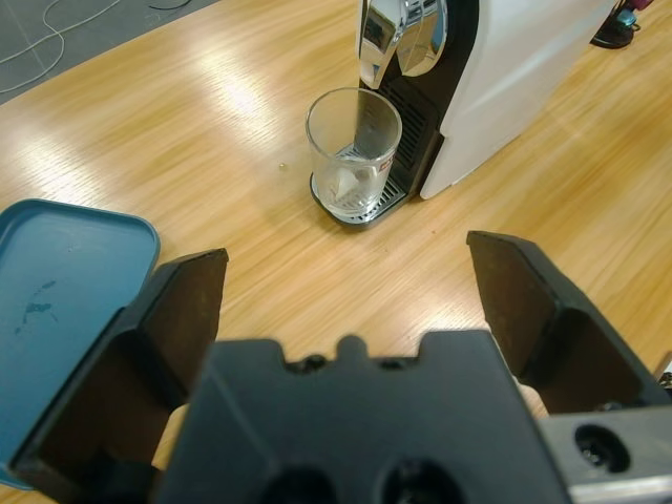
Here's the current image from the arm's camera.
how far away is the chrome spout located at (404,32) from the camera in this shot
Report lengths in inches. Roughly is fine. Return JSON. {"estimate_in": 7}
What's the distance from my viewpoint to the point at (288,250) in inches? Roughly is fine. Return JSON. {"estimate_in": 12}
Would you say the point at (70,44) or the point at (250,167) is farther from the camera? Return JSON. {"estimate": "point at (70,44)"}
Can you tell how far the point at (559,263) is from the camera in inches? Roughly is fine. Return JSON. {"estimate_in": 13}
Could you estimate how far the point at (559,345) is from the camera in inches? Roughly is fine. Return JSON. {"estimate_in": 3}
The point at (612,234) or the point at (239,62), which one's closer? Return JSON. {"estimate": "point at (612,234)"}
Calculate the distance from the point at (239,62) to the point at (288,250). Report lengths in inches. Roughly is fine. Return JSON. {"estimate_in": 10}
